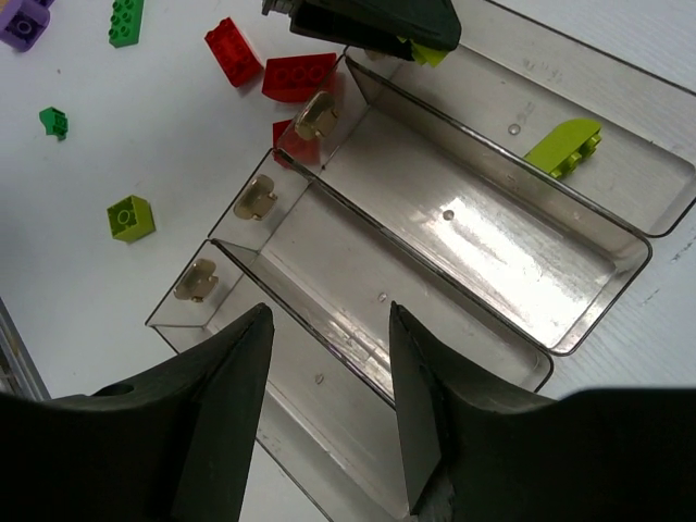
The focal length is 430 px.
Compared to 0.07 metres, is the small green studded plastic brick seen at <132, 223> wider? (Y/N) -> N
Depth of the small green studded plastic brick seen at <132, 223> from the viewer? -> around 392 millimetres
